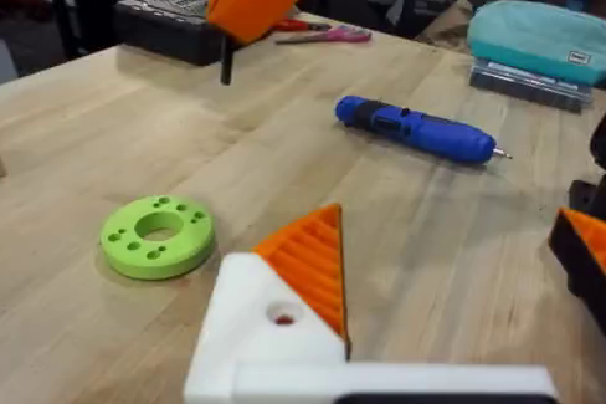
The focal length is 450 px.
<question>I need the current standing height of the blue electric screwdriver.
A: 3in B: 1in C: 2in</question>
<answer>C</answer>
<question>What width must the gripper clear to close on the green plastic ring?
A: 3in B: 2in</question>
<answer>A</answer>
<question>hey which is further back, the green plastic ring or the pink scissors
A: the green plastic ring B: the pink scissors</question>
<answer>B</answer>
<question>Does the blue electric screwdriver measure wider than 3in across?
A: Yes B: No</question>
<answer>B</answer>
